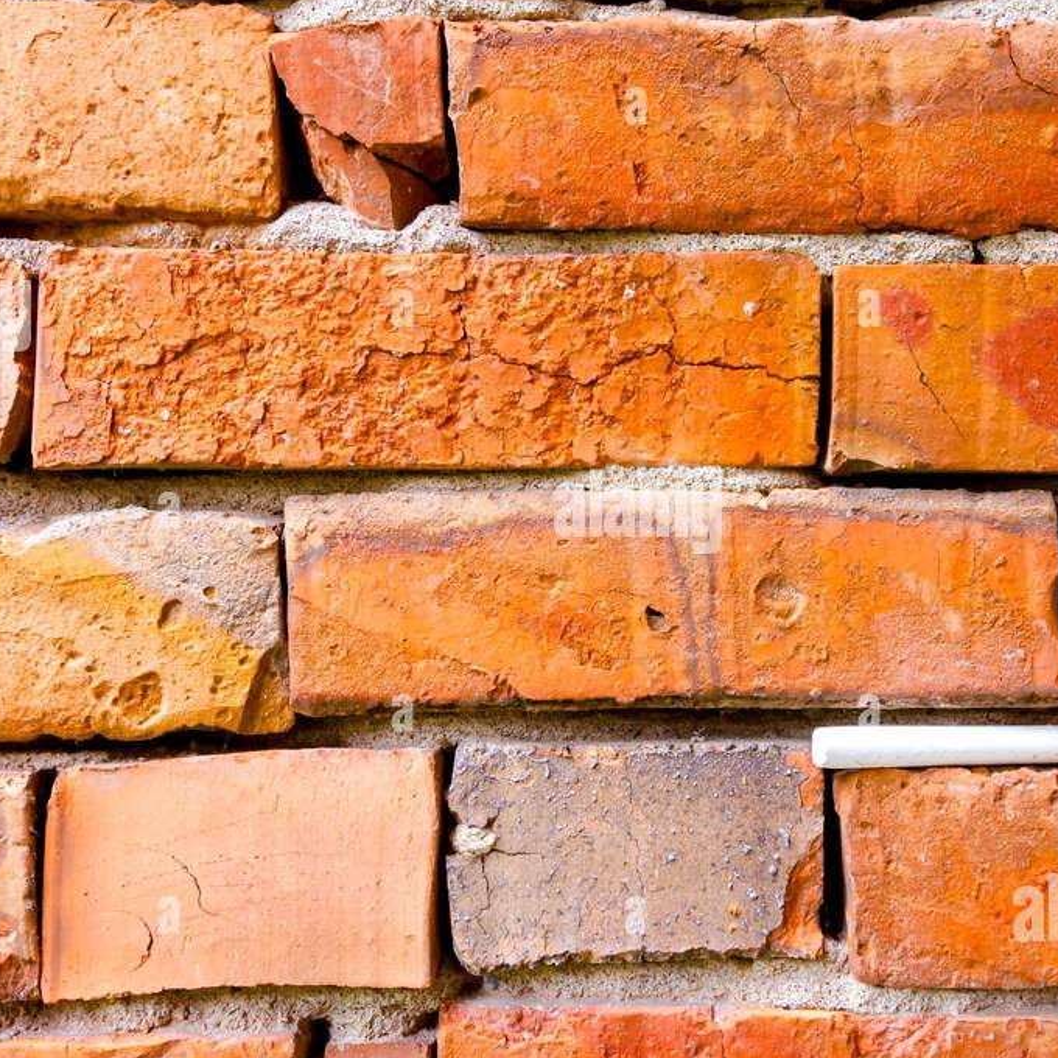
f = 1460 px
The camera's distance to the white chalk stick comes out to 44.2 centimetres.
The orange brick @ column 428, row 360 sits 44.3 centimetres from the camera.
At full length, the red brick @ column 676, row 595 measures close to 22.9 centimetres.
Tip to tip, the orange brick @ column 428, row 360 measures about 23.5 centimetres.
